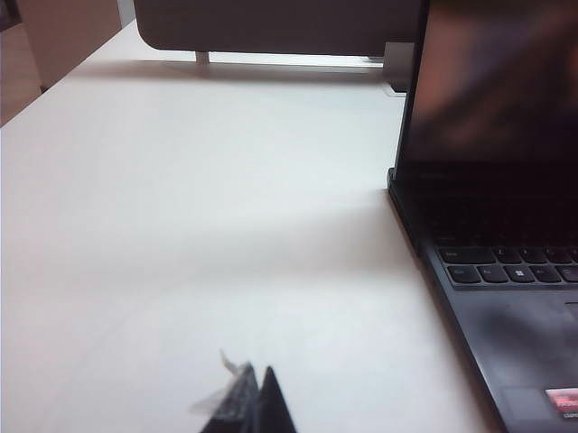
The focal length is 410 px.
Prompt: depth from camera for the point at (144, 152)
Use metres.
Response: 0.459

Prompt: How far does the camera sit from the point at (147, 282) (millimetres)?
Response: 294

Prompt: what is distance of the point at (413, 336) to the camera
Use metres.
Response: 0.263

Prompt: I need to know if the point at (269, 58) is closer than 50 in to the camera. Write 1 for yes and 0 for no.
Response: 1

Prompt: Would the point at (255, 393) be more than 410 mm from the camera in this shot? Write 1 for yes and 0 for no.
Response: 0

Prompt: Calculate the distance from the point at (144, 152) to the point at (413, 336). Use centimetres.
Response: 34.6

